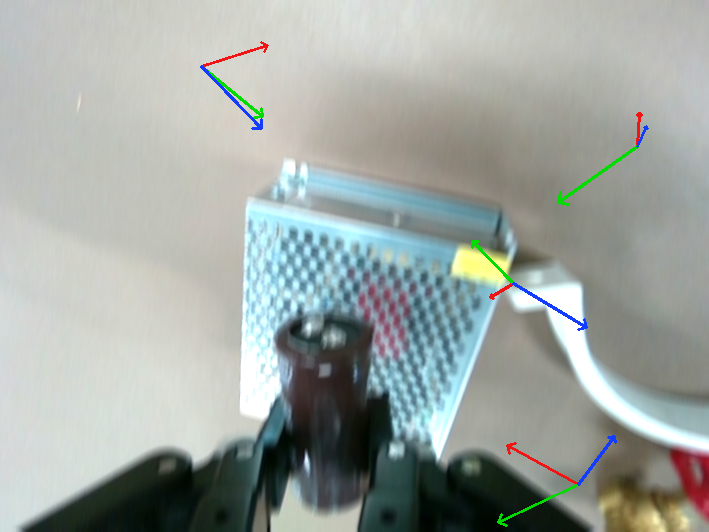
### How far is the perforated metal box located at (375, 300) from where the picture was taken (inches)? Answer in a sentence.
The distance from the camera to the perforated metal box located at (375, 300) comes out to 7 inches.

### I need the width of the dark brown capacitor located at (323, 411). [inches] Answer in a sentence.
From the image, the width of the dark brown capacitor located at (323, 411) is estimated at 1 inch.

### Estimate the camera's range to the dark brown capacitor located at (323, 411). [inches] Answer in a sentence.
The dark brown capacitor located at (323, 411) lies at roughly 5 inches from the camera.

